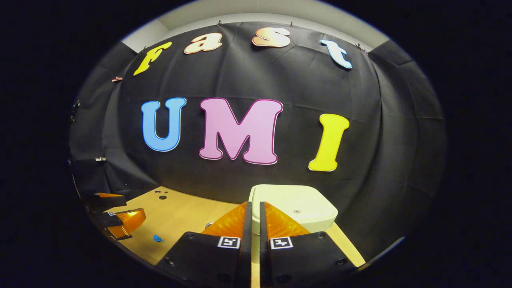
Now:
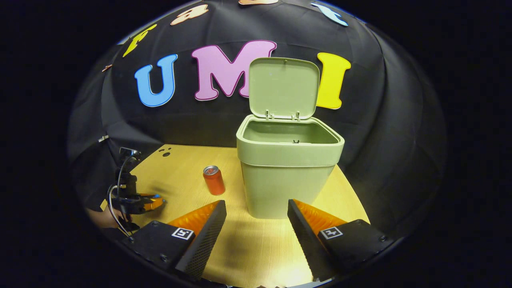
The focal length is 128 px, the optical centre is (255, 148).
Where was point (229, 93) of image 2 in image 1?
[232, 156]
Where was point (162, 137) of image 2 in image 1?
[160, 180]
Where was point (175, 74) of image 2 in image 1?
[181, 122]
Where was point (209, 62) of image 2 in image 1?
[217, 118]
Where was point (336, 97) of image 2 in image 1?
[333, 160]
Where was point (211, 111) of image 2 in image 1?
[213, 170]
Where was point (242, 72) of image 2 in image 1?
[248, 136]
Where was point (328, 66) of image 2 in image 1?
[328, 129]
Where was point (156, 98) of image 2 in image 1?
[159, 142]
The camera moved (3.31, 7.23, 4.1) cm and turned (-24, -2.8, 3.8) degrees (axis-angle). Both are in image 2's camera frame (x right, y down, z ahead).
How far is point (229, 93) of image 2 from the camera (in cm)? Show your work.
In image 1: (232, 156)
Lens distortion: too large to triangulate
Depth by eye ≈ 48.4 cm
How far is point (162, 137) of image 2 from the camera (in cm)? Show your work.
In image 1: (160, 180)
Lens distortion: too large to triangulate
Depth by eye ≈ 70.8 cm
